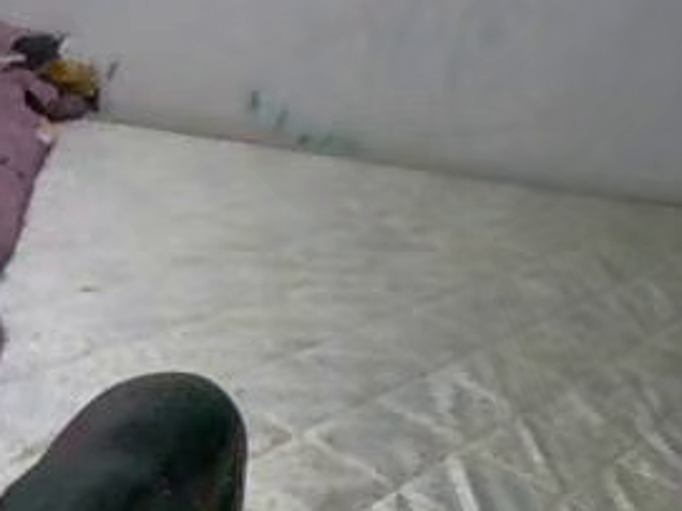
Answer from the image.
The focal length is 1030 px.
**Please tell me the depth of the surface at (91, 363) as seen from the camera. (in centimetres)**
Approx. 85.2 cm.

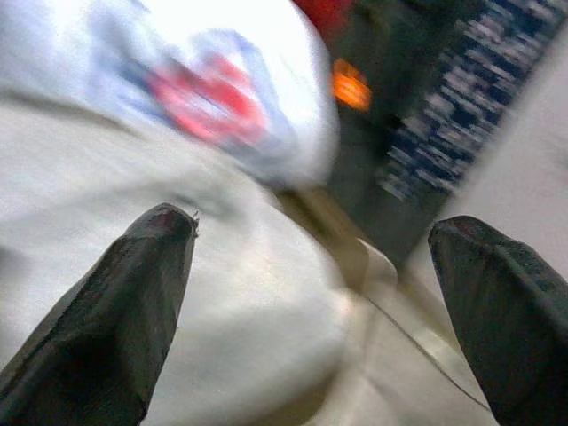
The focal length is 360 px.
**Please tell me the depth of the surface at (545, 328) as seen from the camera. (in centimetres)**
Approx. 6.2 cm.

